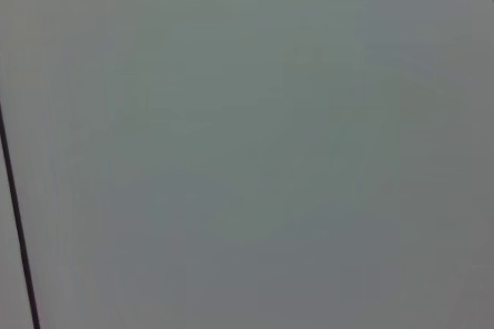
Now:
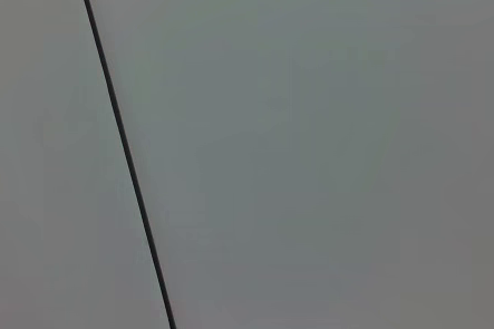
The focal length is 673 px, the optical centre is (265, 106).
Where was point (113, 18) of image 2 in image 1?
[32, 171]
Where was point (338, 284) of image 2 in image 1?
out of view
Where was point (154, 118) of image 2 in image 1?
[67, 281]
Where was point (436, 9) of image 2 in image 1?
[369, 166]
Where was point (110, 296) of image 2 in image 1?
out of view
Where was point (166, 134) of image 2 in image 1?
[79, 299]
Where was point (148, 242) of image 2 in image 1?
out of view
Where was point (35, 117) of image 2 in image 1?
out of view
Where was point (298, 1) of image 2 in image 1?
[229, 155]
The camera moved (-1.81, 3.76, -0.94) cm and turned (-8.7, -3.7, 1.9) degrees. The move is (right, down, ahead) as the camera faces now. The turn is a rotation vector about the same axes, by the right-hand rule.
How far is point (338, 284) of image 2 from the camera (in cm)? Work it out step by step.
In image 1: out of view, so can't triangulate
Depth by eye ≈ 44.7 cm
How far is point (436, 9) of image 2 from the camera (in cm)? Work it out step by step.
In image 1: (369, 166)
Lens distortion: small
Corrected for the turn = (369, 166) rotated by (8.7, 3.7, -1.9) degrees = (414, 59)
Parallax in y = 59 − 9 = 50 px
Pixels from centre = 59 − 106 = -47 px
Depth = (focal length × move down − pixels from centre × move ahead) ÷ parallax = (673 × 3.76 − (-47) × (-0.94)) ÷ 50 = (2530.48 − 44.18) ÷ 50 = 2486.3 ÷ 50 = 49.7 cm
